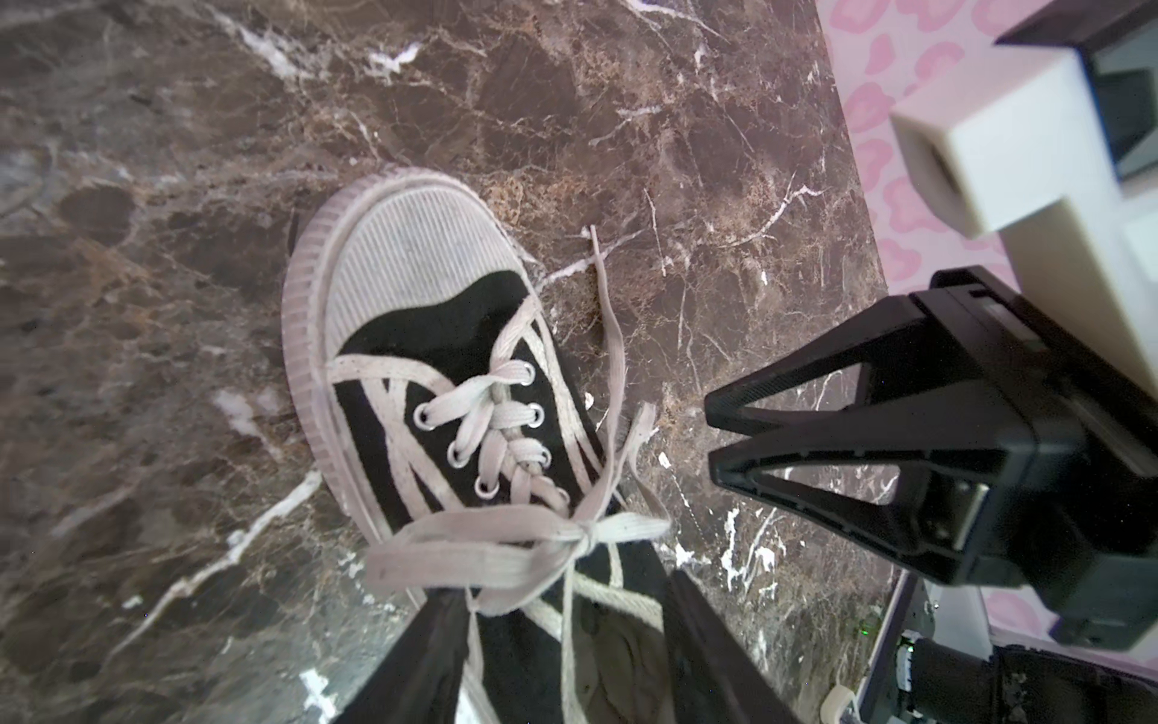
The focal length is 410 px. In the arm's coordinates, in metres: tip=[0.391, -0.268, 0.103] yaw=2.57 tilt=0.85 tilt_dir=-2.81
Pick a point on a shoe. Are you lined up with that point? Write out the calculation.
Shoe: pixel (468, 469)
Going straight down, the gripper lands at: (515, 572)
Error right in the image ≈ -0.001 m
Error up in the image ≈ 0.024 m
Image right, in the arm's axes = (cos(yaw), sin(yaw)) = (cos(2.57), sin(2.57)) = (-0.841, 0.541)
Image up, in the arm's axes = (-sin(yaw), cos(yaw)) = (-0.541, -0.841)
Move = error right × image right + error up × image up = -0.001 × (-0.841, 0.541) + 0.024 × (-0.541, -0.841) = (-0.012, -0.021) m
Target = tip + move = (0.391, -0.268) + (-0.012, -0.021) = (0.379, -0.289) m
Length of the move = √((-0.012)² + (-0.021)²) = 0.024 m
Lined up (within 0.02 m)? 0.024 ≥ 0.02, so no
